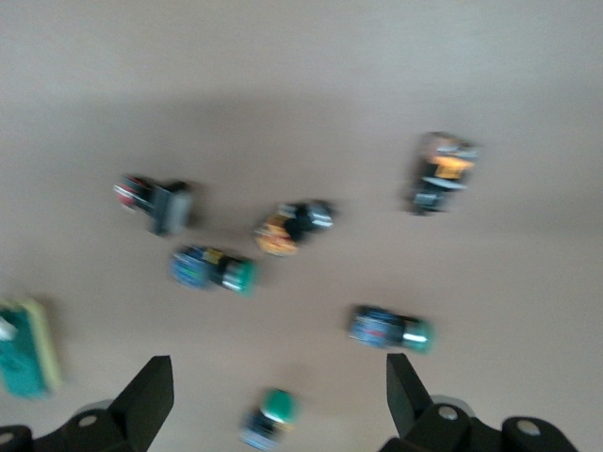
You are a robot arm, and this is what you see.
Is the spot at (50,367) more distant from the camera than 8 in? Yes
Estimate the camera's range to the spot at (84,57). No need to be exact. Around 0.32 m
